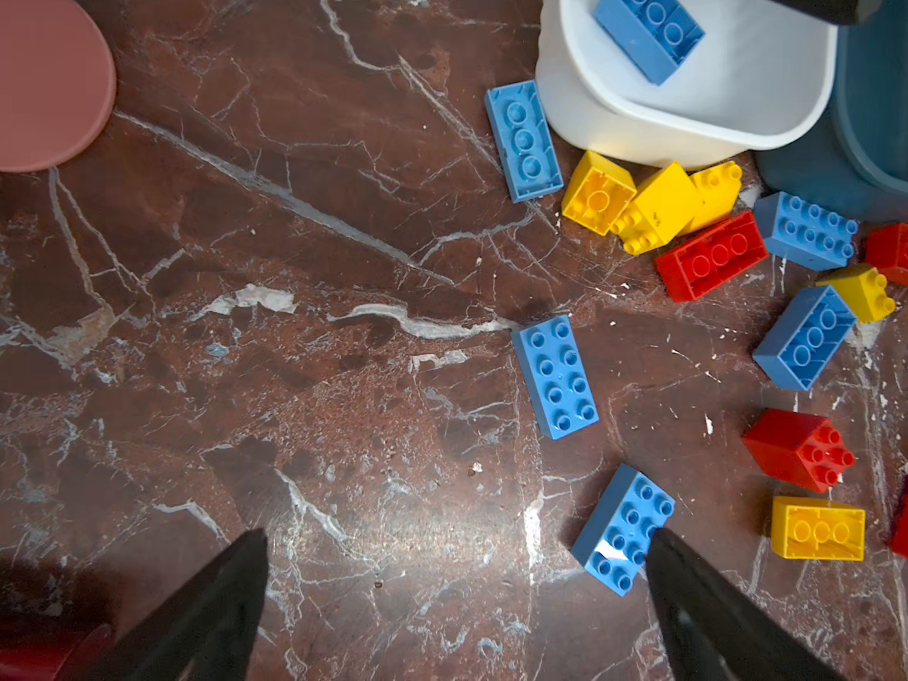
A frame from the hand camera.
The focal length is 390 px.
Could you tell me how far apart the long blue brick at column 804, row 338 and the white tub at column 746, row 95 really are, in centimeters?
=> roughly 15.5 centimeters
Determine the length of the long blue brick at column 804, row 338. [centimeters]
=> Around 7.2 centimeters long.
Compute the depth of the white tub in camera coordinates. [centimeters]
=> 25.2 centimeters.
